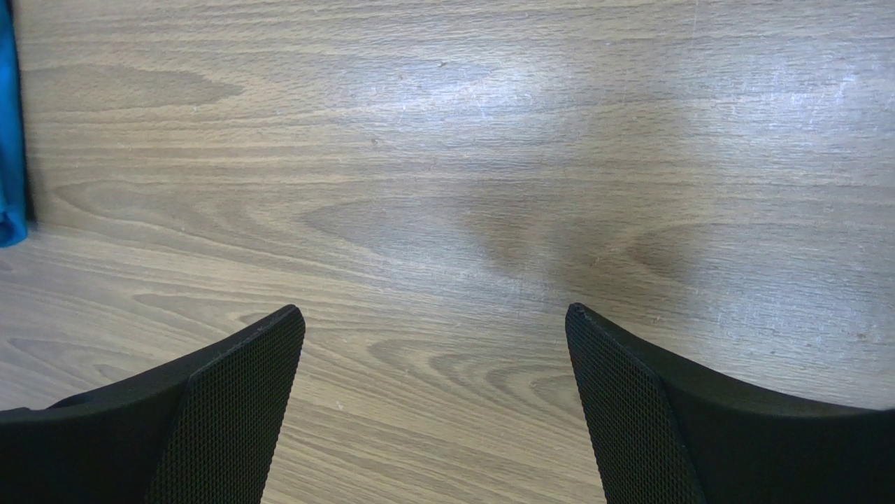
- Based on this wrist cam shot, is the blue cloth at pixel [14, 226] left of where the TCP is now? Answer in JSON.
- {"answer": true}
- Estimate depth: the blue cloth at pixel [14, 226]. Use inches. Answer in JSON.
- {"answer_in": 13.0}
